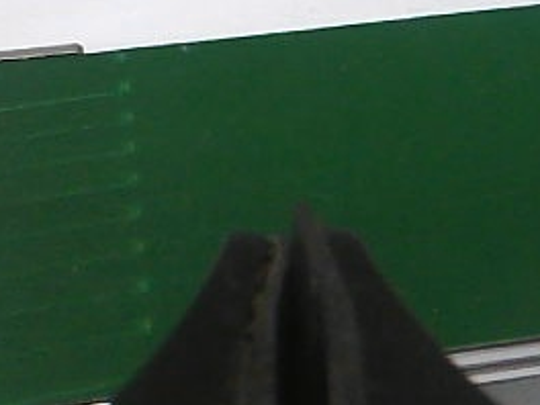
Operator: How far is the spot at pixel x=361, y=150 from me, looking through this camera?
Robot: roughly 14.4 inches
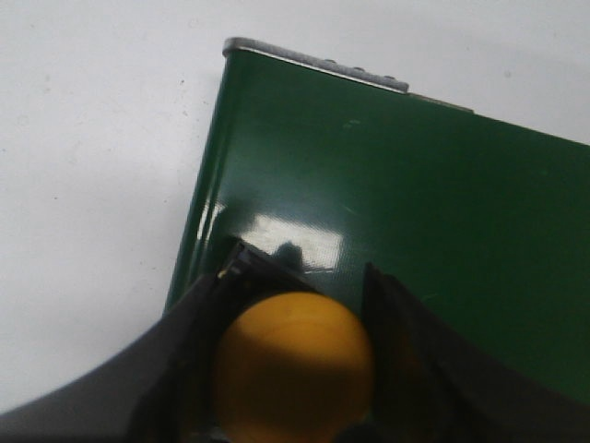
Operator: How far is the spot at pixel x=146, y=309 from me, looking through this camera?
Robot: roughly 9.6 inches
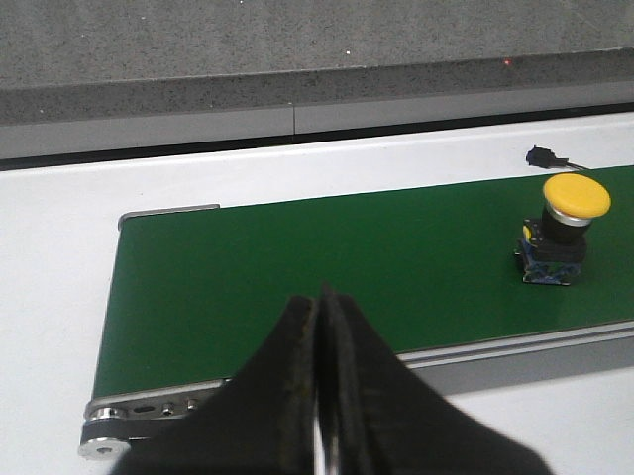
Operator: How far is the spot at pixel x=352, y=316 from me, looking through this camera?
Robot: roughly 4.2 inches
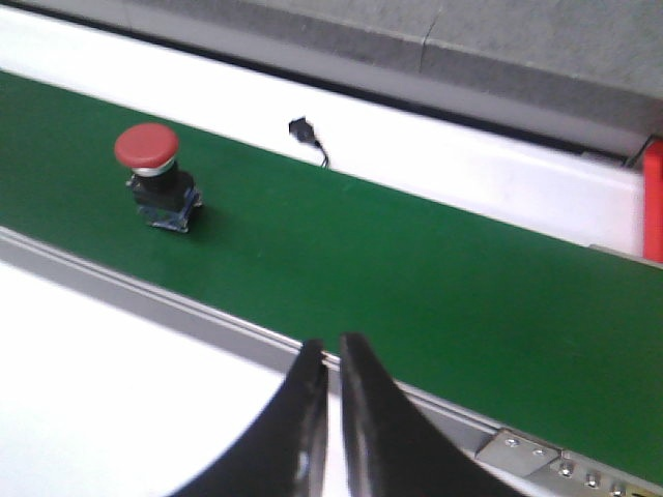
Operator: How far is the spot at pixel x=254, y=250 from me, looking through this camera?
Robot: roughly 14.2 inches
